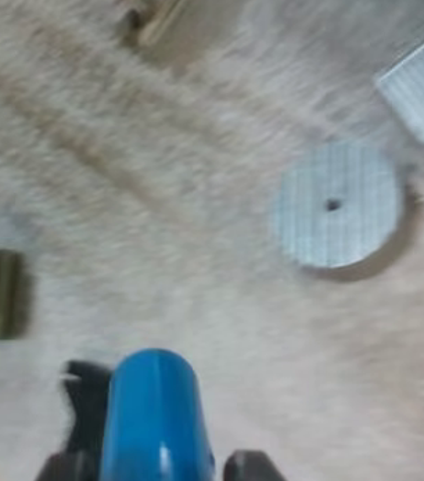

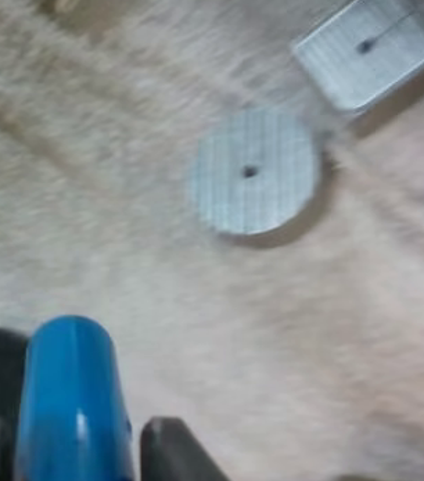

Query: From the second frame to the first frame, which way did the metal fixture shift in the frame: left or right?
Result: right
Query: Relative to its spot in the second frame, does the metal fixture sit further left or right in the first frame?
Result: right
